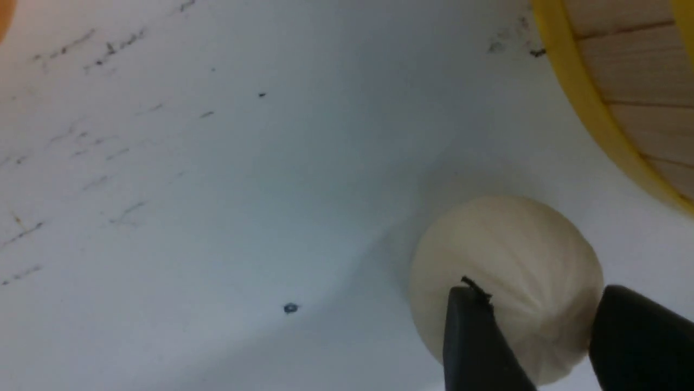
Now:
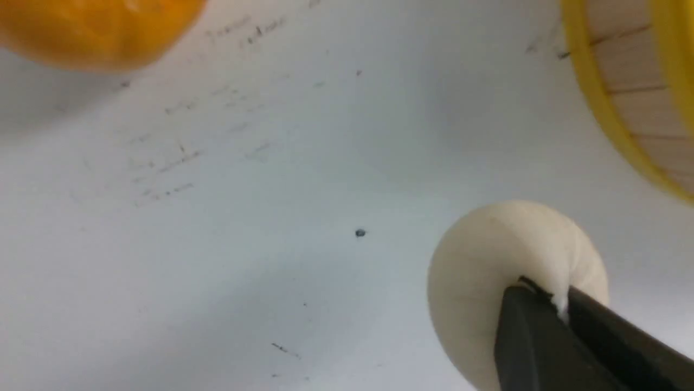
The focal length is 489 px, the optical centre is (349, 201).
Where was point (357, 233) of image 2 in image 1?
[285, 309]
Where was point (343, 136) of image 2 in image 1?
[250, 182]
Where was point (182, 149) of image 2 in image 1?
[21, 218]
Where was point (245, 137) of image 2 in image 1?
[110, 194]
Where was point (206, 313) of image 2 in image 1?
out of view
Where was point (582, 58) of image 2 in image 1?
[564, 55]
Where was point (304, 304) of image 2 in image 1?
out of view
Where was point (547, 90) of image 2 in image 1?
[519, 101]
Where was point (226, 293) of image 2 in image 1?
out of view
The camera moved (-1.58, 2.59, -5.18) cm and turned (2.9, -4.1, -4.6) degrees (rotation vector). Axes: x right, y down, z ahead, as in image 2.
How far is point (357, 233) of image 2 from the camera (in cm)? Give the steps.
Same point in image 1: (285, 309)
Lens distortion: small
Corrected for the turn = (285, 309) rotated by (-2.9, 4.1, 4.6) degrees = (310, 330)
Shift in y = 330 - 233 = 97 px
Pixels from centre = 330 - 201 = 129 px
Depth = (focal length · move down - pixels from centre · move ahead) / shift = (489 · 2.59 - 129 · (-5.18)) / 97 = (1266.51 - (-668.22)) / 97 = 1934.73 / 97 = 19.9 cm
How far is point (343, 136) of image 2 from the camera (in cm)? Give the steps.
Same point in image 1: (250, 182)
Lens distortion: small
Corrected for the turn = (250, 182) rotated by (-2.9, 4.1, 4.6) degrees = (287, 200)
Shift in y = 200 - 136 = 64 px
Pixels from centre = 200 - 201 = -1 px
Depth = (focal length · move down - pixels from centre · move ahead) / shift = (489 · 2.59 - (-1) · (-5.18)) / 64 = (1266.51 - 5.18) / 64 = 1261.33 / 64 = 19.7 cm
